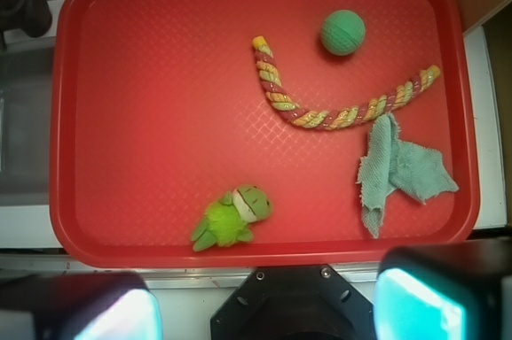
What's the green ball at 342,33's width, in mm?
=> 41 mm
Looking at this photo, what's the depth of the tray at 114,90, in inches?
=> 11.1 in
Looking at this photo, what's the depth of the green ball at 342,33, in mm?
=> 261 mm
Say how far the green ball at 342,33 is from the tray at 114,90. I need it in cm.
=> 22.5 cm
